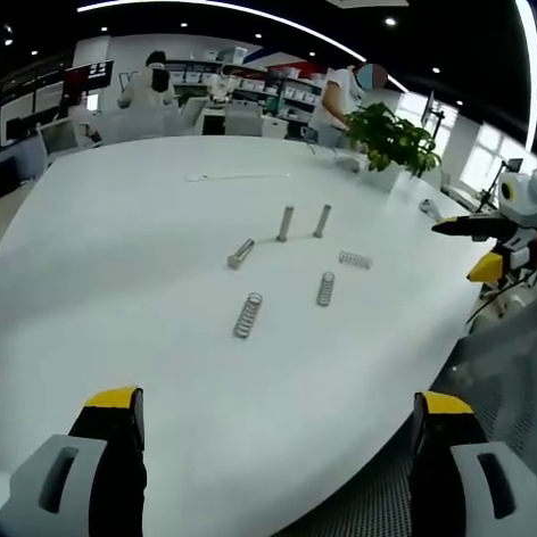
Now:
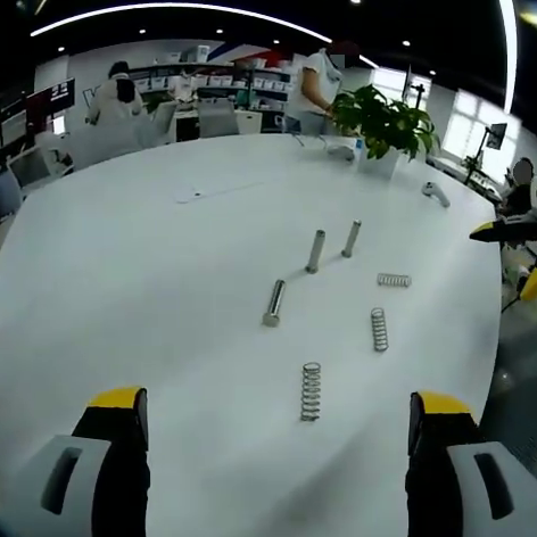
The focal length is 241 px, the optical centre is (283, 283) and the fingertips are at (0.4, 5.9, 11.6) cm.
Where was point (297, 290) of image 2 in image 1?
[264, 251]
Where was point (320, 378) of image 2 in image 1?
[257, 310]
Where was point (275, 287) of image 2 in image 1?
[246, 243]
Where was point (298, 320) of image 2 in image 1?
[257, 270]
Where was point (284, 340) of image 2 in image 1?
[239, 280]
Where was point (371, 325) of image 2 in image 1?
[320, 286]
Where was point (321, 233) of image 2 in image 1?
[290, 209]
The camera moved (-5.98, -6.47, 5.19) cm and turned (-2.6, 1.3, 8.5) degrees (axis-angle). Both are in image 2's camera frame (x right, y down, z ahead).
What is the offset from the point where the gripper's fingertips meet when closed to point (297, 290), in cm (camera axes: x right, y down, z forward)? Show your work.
Same point in image 1: (264, 251)
Lens distortion: small
Corrected for the turn = (264, 251) rotated by (2.6, -1.3, -8.5) degrees = (253, 243)
Parallax in y = 243 − 290 = -47 px
Pixels from centre = 243 − 283 = -40 px
Depth = (focal length × move down − pixels from centre × move ahead) ÷ parallax = (241 × (-6.47) − (-40) × 5.19) ÷ (-47) = (-1559.27 − (-207.6)) ÷ (-47) = -1351.67 ÷ (-47) = 28.8 cm
Right of the camera = (x − centre x) × depth ÷ focal length = (297 − 283) × 28.8 ÷ 241 = 1.7 cm
Down from the camera = (y − centre y) × depth ÷ focal length = (290 − 283) × 28.8 ÷ 241 = 0.8 cm
Offset = (right, down, depth) − fingertips = (1.7, 0.8, 28.8) − (0.4, 5.9, 11.6) = (1.3, -5.1, 17.2) cm
Between the fingers? no
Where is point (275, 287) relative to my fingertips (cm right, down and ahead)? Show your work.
Same point in image 1: (246, 243)
Lens distortion: small
Corrected for the turn = (246, 243) rotated by (2.6, -1.3, -8.5) degrees = (234, 238)
Parallax in y = 238 − 287 = -49 px
Pixels from centre = 238 − 283 = -45 px
Depth = (focal length × move down − pixels from centre × move ahead) ÷ parallax = (241 × (-6.47) − (-45) × 5.19) ÷ (-49) = (-1559.27 − (-233.55)) ÷ (-49) = -1325.72 ÷ (-49) = 27.1 cm
Right of the camera = (x − centre x) × depth ÷ focal length = (275 − 283) × 27.1 ÷ 241 = -0.9 cm
Down from the camera = (y − centre y) × depth ÷ focal length = (287 − 283) × 27.1 ÷ 241 = 0.4 cm
Offset = (right, down, depth) − fingertips = (-0.9, 0.4, 27.1) − (0.4, 5.9, 11.6) = (-1.3, -5.5, 15.5) cm
Between the fingers? no
